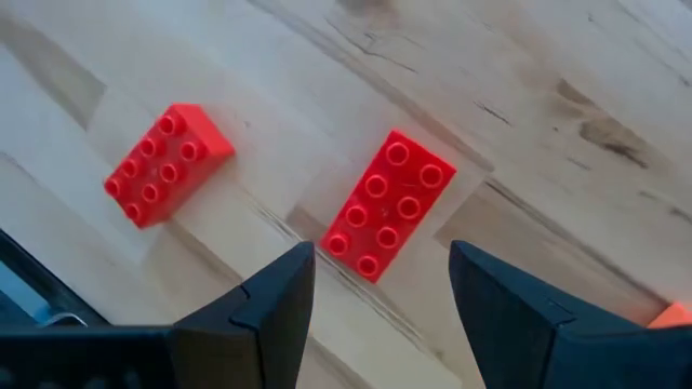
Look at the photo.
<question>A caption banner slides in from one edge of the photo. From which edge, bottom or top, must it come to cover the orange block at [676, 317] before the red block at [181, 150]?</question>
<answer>bottom</answer>
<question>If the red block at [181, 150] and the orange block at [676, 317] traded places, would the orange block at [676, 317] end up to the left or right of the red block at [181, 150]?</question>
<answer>left</answer>
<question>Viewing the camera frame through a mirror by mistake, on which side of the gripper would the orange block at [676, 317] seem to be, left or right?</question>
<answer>left</answer>
